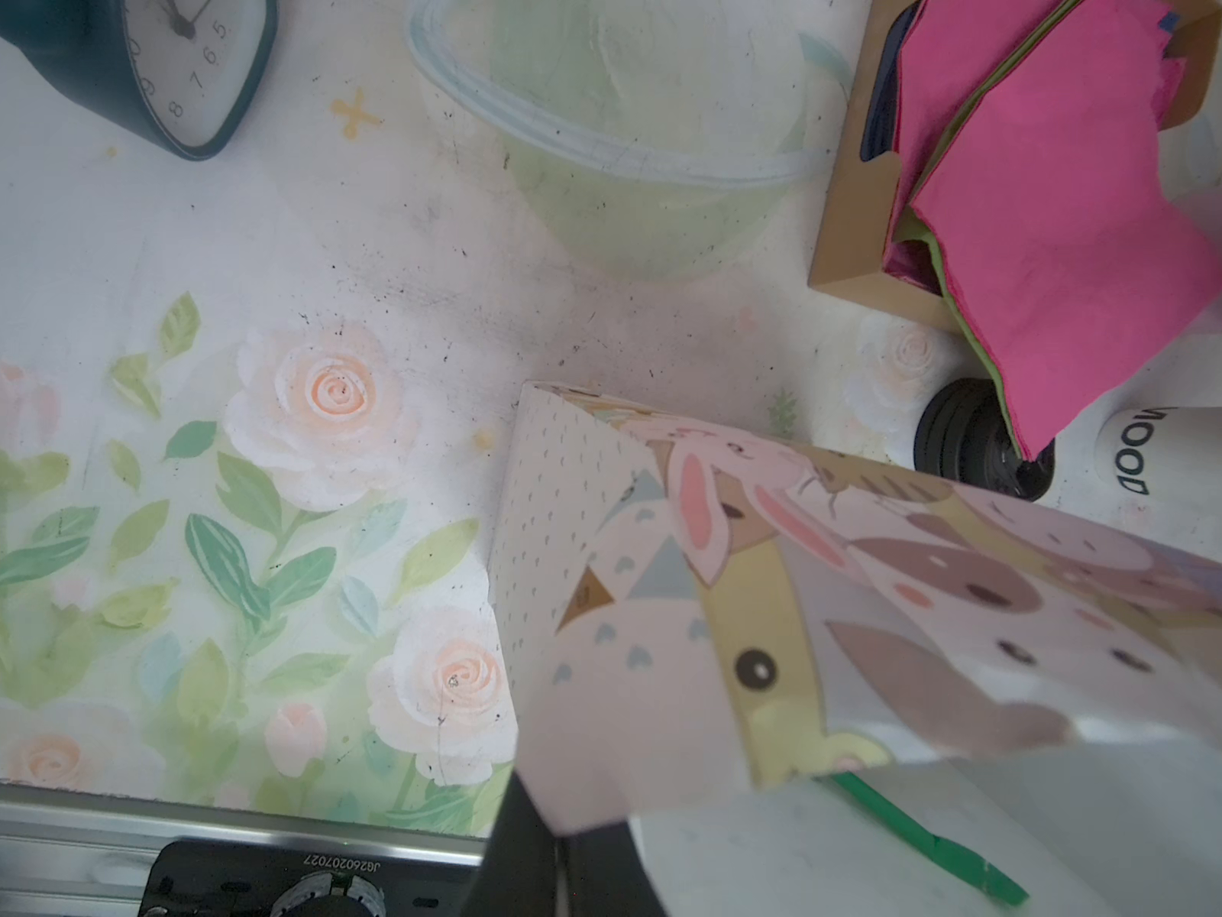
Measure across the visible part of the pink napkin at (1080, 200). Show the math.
True span ≈ 20.0 cm
Endpoints: (1020, 64), (1150, 357)
Span in pixels = √((1150 - 1020)² + (357 - 64)²) = 321 px
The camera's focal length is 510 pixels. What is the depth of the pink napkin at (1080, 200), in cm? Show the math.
Depth = focal length × true span / span in pixels = 510 × 20.0 / 321 = 31.8 cm
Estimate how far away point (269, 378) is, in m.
0.267
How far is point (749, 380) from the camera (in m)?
0.335
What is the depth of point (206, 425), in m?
0.263
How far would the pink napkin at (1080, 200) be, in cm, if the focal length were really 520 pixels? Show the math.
Depth = focal length × true span / span in pixels = 520 × 20.0 / 321 = 32.4 cm
